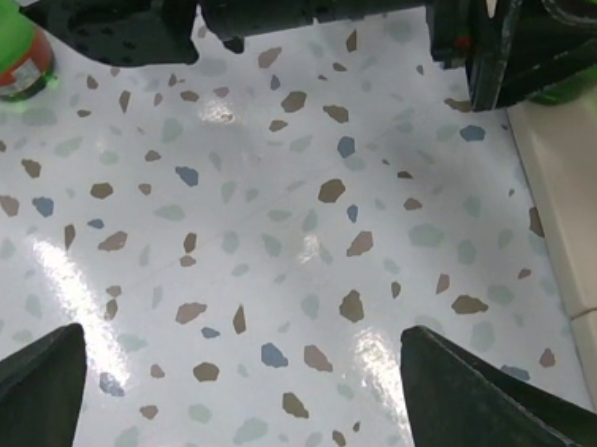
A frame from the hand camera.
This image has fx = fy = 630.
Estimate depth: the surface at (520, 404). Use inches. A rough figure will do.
Its depth is about 4 inches.
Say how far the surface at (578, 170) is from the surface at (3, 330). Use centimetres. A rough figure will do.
Looks like 37 centimetres.
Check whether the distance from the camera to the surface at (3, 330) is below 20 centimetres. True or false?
false
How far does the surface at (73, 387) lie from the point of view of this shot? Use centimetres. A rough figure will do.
The depth is 13 centimetres.
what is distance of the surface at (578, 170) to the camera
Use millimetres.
The camera is 377 millimetres from the surface at (578, 170).
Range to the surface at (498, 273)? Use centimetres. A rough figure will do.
I'd estimate 39 centimetres.
